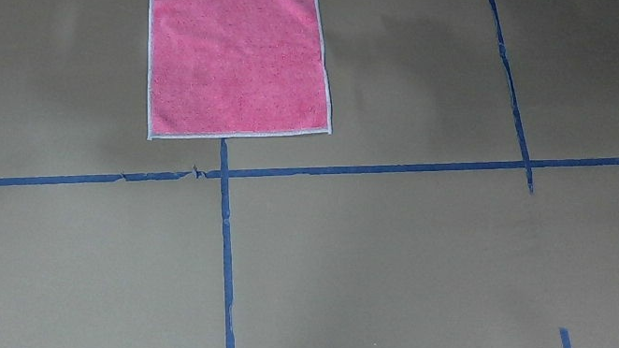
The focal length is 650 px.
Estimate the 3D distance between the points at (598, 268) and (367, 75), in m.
0.38
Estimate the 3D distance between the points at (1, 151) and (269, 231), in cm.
36.2
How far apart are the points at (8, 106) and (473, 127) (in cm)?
62.7
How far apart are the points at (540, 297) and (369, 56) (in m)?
0.38
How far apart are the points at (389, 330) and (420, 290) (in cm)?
6.3
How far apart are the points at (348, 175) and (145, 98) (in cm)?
29.1
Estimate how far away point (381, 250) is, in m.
0.81
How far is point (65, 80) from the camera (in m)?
0.88
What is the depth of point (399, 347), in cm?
75.8
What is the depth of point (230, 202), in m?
0.82
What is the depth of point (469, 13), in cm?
95.6
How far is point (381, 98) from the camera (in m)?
0.89
